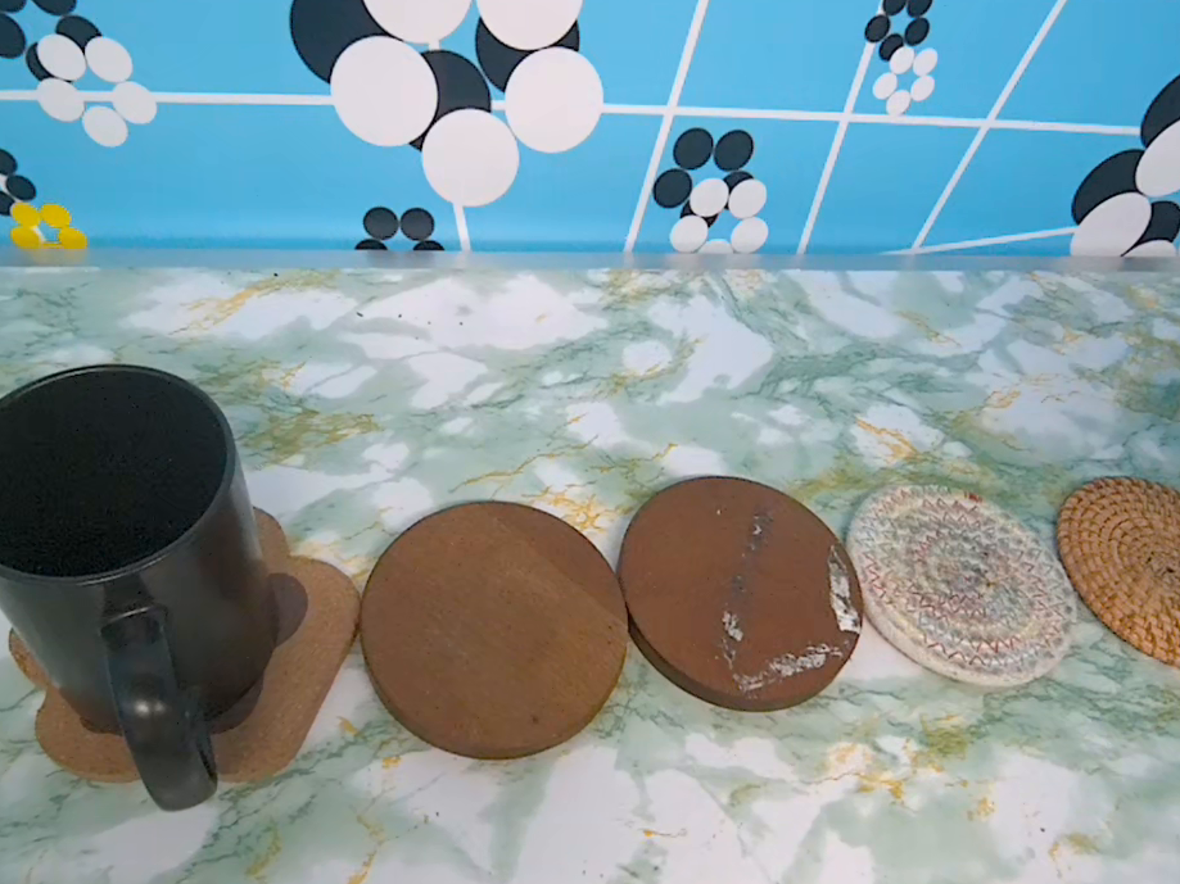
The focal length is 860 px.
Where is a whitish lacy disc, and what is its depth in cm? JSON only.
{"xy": [959, 584], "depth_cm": 39.9}
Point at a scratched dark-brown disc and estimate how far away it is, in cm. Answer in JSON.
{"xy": [741, 589], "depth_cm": 37.7}
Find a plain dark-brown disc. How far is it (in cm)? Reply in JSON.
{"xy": [493, 630], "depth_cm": 35.1}
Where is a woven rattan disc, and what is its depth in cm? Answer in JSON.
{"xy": [1167, 579], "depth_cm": 42.0}
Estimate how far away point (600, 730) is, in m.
0.34
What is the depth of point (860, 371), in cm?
48.8
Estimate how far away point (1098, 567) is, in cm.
41.8
